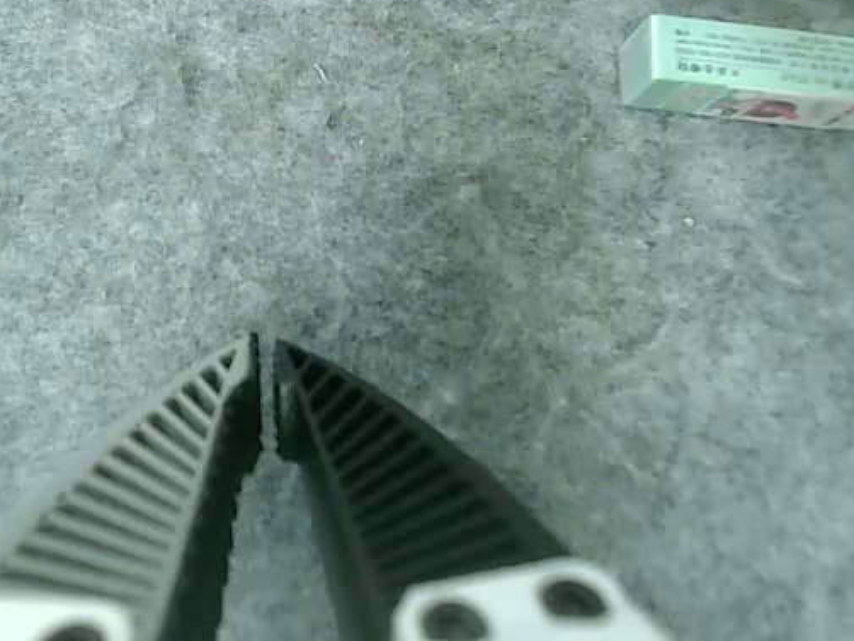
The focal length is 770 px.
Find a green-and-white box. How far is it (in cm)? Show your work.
Position in the image: (745, 75)
Opposite edges: (740, 119), (751, 26)
Span in the image = √((751 - 740)² + (119 - 26)²) = 94 px
Actual span ≈ 2.1 cm
Distance = focal length · actual span / span in the image = 770 · 2.1 / 94 = 17.2 cm
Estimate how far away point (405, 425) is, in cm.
10.2
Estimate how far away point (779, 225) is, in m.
0.175
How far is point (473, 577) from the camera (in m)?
0.075
